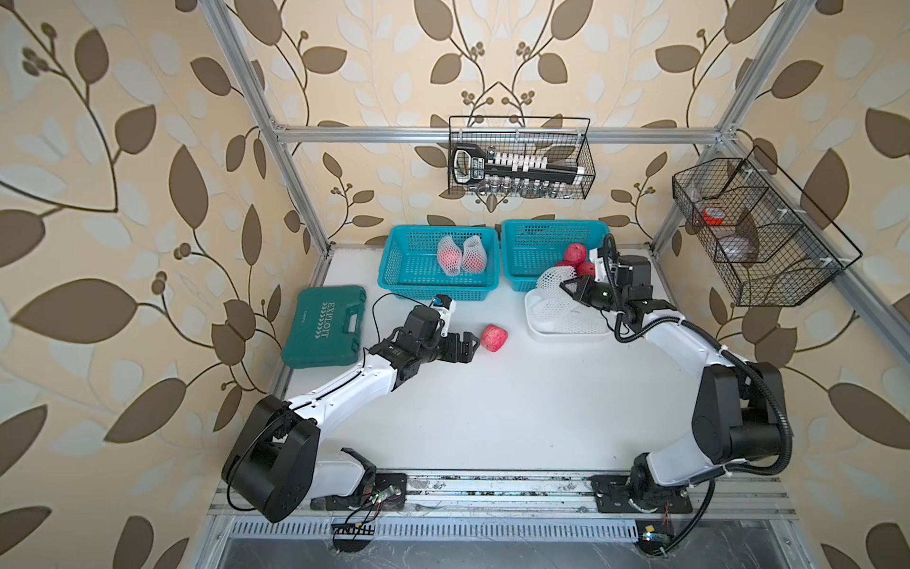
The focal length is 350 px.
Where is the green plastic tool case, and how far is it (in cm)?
(326, 328), 96.5 cm
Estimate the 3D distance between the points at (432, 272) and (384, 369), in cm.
60.2
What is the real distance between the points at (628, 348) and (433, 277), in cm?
62.4
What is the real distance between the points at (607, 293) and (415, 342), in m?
0.429
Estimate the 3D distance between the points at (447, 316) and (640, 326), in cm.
39.0
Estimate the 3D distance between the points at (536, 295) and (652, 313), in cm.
38.1
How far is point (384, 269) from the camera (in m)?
1.041
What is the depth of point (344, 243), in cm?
127.4
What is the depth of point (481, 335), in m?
0.964
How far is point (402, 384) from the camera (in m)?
0.641
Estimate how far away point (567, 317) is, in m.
0.994
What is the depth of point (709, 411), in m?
0.466
